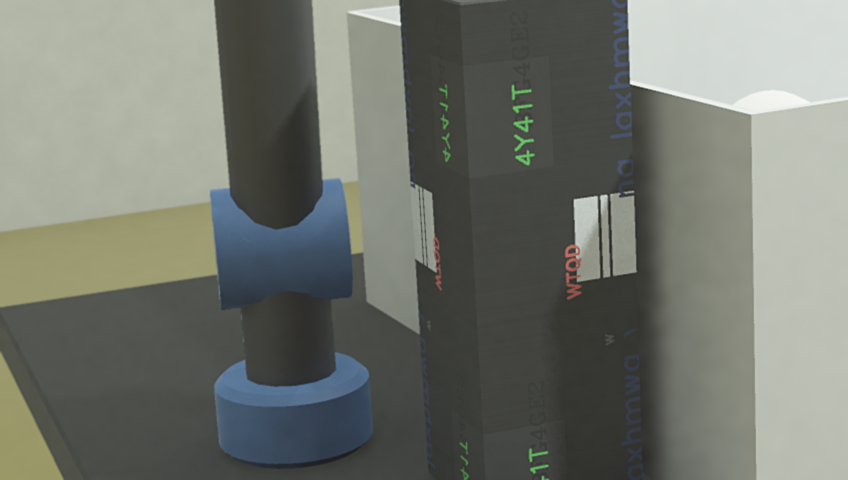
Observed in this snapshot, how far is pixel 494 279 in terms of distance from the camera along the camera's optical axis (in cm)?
70.9

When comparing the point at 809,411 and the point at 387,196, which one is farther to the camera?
the point at 387,196

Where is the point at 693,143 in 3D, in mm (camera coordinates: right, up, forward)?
(104, 37, 703)

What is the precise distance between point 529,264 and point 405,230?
281 mm

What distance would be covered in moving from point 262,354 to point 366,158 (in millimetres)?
237

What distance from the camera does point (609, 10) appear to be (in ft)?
2.30

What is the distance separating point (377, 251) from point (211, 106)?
3384mm

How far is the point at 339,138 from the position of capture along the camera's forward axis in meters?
4.50

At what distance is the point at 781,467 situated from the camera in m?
0.70

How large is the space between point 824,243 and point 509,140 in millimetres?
126

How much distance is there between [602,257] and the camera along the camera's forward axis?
72.4 centimetres

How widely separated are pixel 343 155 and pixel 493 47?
3.84m

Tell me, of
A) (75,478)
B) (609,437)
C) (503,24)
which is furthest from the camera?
(75,478)

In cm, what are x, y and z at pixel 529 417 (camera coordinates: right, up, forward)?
(4.2, -7.1, 72.8)

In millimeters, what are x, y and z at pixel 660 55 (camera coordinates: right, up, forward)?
(144, 112, 1103)

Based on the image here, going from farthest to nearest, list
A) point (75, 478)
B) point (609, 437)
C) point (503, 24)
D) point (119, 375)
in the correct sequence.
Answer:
point (119, 375)
point (75, 478)
point (609, 437)
point (503, 24)

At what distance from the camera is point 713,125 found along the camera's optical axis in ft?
2.26

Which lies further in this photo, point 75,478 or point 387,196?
point 387,196

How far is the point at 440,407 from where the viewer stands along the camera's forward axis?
0.77 m

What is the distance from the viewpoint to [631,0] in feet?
3.57

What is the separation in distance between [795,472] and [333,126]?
382.2 cm

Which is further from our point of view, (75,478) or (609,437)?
(75,478)

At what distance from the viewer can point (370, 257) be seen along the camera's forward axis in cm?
104.4
